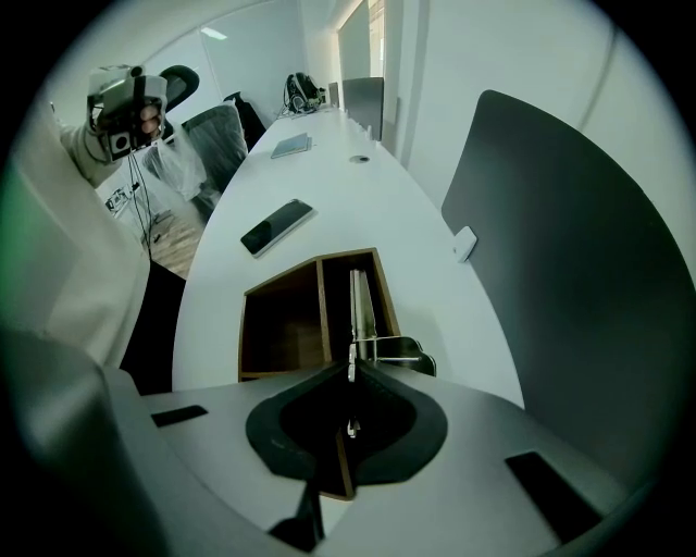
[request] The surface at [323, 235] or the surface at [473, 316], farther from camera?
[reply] surface at [323, 235]
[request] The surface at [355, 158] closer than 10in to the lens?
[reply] no
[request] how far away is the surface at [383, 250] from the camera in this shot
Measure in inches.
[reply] 11.3
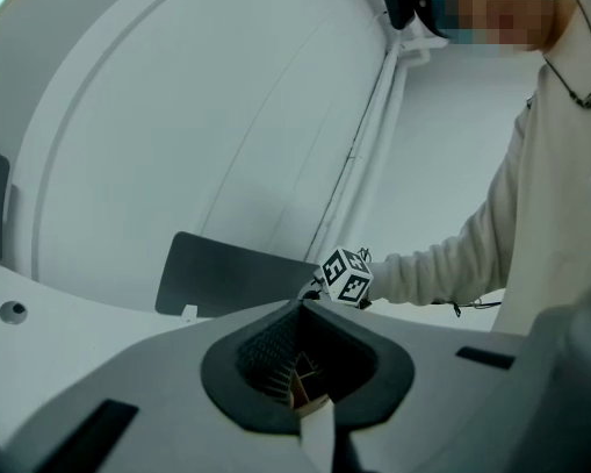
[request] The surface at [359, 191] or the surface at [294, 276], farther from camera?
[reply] surface at [359, 191]
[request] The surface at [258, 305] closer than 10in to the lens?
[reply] no
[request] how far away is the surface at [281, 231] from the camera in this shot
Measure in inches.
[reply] 28.3
